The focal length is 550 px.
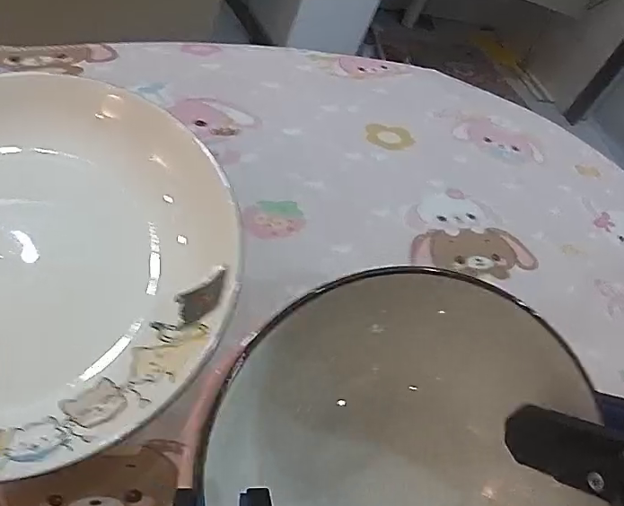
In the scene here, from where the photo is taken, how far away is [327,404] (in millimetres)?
149

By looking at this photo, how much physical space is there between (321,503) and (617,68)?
222.8 cm

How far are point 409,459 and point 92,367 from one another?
127 mm

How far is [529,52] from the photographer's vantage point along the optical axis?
7.051ft

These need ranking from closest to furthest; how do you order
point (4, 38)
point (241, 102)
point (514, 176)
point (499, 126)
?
point (241, 102) < point (514, 176) < point (499, 126) < point (4, 38)

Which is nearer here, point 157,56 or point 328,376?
point 328,376

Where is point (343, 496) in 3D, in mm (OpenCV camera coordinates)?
(10, 67, 144)

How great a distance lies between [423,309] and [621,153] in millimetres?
2429

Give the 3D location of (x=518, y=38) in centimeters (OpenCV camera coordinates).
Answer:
(91.5, -96.2, 217.3)

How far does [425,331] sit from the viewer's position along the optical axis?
15.5cm

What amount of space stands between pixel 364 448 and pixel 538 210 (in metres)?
0.269

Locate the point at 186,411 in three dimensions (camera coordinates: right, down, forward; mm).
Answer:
(-49, 61, 205)

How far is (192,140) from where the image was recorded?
0.245m

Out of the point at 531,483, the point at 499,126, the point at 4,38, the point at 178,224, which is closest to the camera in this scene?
the point at 531,483

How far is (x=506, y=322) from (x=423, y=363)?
0.028m

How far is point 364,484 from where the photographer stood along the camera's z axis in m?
0.148

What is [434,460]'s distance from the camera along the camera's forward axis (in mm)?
153

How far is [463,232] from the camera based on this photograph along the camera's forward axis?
1.044 feet

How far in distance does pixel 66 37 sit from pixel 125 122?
102.6 centimetres

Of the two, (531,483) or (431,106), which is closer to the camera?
(531,483)

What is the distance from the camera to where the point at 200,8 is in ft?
3.818

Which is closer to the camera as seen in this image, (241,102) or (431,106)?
(241,102)

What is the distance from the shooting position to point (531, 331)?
15.1cm
